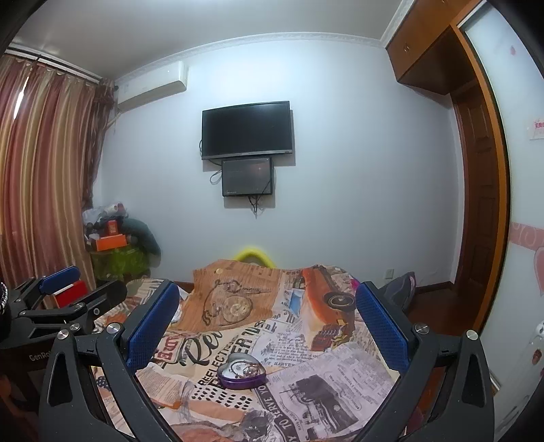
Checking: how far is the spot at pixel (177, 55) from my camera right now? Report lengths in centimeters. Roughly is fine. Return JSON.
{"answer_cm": 153}
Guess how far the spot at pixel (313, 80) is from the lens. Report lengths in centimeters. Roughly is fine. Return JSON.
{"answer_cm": 147}
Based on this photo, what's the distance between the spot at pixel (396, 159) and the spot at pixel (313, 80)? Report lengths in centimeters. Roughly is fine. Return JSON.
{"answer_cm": 98}
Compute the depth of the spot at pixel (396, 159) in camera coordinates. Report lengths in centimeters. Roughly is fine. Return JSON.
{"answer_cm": 147}
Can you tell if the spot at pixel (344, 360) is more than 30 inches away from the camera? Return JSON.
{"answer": false}
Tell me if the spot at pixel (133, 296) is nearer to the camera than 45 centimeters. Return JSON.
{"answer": false}
